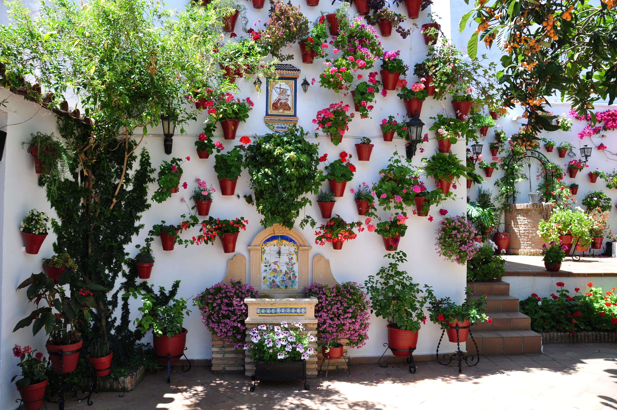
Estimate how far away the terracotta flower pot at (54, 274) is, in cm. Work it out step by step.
Opposite edges: (44, 267), (65, 267)
Physical span ≈ 24.2 cm
Apparent span = 65 − 44 = 21 px
Focal length ≈ 430 px
Depth = focal length × physical span ÷ apparent span = 430 × 24.2 ÷ 21 = 495.5 cm
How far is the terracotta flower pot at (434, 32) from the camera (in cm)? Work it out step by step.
Opposite edges: (429, 23), (429, 45)
Physical span ≈ 31.8 cm
Apparent span = 45 − 23 = 22 px
Depth = focal length × physical span ÷ apparent span = 430 × 31.8 ÷ 22 = 621.5 cm
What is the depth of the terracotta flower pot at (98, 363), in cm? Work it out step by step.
Opposite edges: (111, 351), (96, 376)
Physical span ≈ 32.5 cm
Apparent span = √((111 − 96)² + (376 − 351)²) = 29 px
Depth = focal length × physical span ÷ apparent span = 430 × 32.5 ÷ 29 = 481.9 cm
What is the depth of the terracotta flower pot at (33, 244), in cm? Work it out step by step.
Opposite edges: (22, 234), (47, 234)
Physical span ≈ 26.3 cm
Apparent span = 47 − 22 = 25 px
Depth = focal length × physical span ÷ apparent span = 430 × 26.3 ÷ 25 = 452.4 cm
